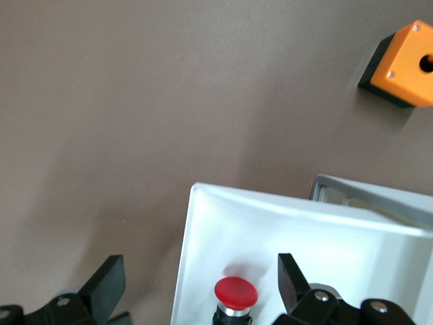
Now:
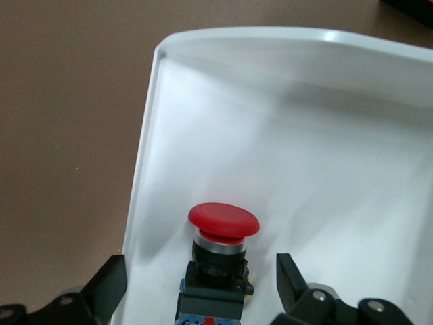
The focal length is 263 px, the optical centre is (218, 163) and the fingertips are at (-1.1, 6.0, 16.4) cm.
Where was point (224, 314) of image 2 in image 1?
out of view
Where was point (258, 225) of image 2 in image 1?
[257, 295]
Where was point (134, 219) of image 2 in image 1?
[181, 291]
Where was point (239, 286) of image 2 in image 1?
out of view
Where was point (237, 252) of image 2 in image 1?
[244, 314]
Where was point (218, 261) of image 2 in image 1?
[233, 320]
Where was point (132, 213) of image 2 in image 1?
[178, 284]
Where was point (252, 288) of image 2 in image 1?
out of view
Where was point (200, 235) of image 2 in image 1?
[222, 303]
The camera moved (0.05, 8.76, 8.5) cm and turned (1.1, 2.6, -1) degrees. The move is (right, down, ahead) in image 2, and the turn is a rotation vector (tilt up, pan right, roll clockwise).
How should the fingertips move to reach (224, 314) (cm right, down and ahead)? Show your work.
Match in image 1: out of view, so can't triangulate
Depth ≈ 14.4 cm
Right of the camera ≈ 0.4 cm
Down from the camera ≈ 8.4 cm
Offset = (right, down, depth) - fingertips = (0.4, 8.4, 14.4) - (-1.1, 6.0, 16.4) = (1.5, 2.4, -2.0) cm
Is that point where the fingertips would close? no
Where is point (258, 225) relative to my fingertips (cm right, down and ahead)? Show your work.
Match in image 1: (257, 295)
Lens distortion: small
Corrected for the turn = (257, 295) rotated by (-1.1, -2.6, 1) degrees = (243, 301)
Disparity in y = 301 - 225 = 76 px
Pixels from centre = 301 - 163 = 138 px
Depth = (focal length · move down - pixels from centre · move ahead) / disparity = (263 · 8.76 - 138 · 8.5) / 76 = (2303.88 - 1173) / 76 = 1130.88 / 76 = 14.9 cm
Right of the camera = (x - centre x) · depth / focal length = (258 - 218) · 14.9 / 263 = 2.3 cm
Down from the camera = (y - centre y) · depth / focal length = (225 - 163) · 14.9 / 263 = 3.5 cm
Offset = (right, down, depth) - fingertips = (2.3, 3.5, 14.9) - (-1.1, 6.0, 16.4) = (3.4, -2.5, -1.5) cm
Is that point where the fingertips would close? no
